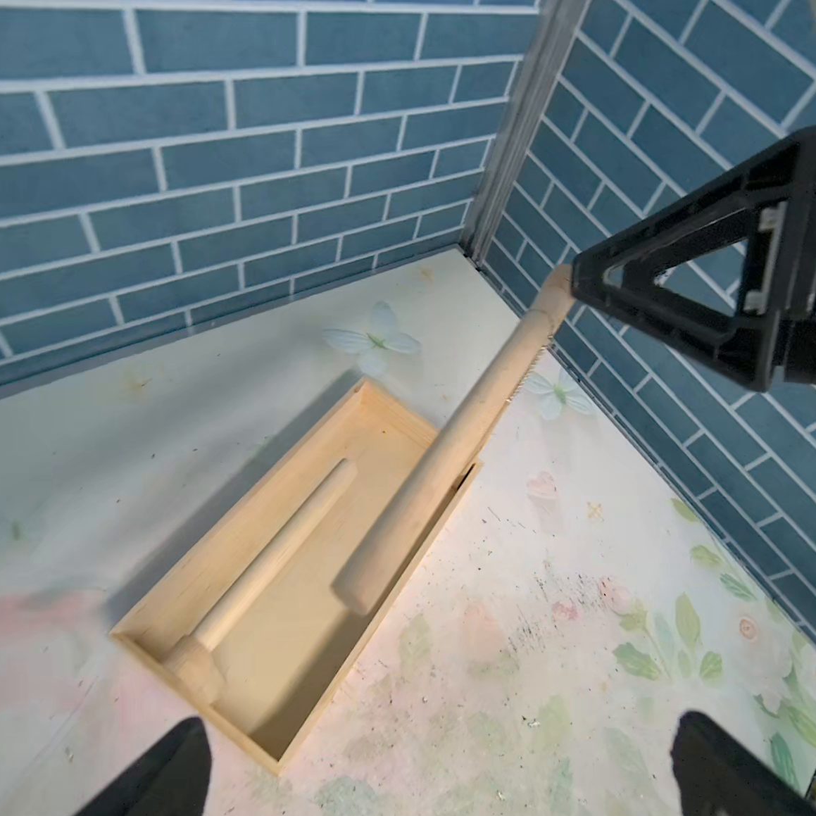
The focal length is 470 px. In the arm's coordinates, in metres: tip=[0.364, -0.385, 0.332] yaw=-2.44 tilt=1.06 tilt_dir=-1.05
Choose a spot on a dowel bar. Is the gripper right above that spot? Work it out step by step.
Dowel bar: at (462, 431)
Where the gripper would land: (311, 760)
Offset right in the image ≈ 0.032 m
Offset up in the image ≈ 0.115 m
Image right, in the arm's axes = (cos(yaw), sin(yaw)) = (cos(-2.44), sin(-2.44)) = (-0.764, -0.645)
Image up, in the arm's axes = (-sin(yaw), cos(yaw)) = (0.645, -0.764)
Move = offset right · image right + offset up · image up = 0.032 · (-0.764, -0.645) + 0.115 · (0.645, -0.764) = (0.050, -0.109) m
Target = tip + move = (0.364, -0.385) + (0.050, -0.109) = (0.414, -0.494) m
Distance to move = √(0.050² + (-0.109)²) = 0.120 m
Lined up (within 0.02 m)? 0.120 ≥ 0.02, so no
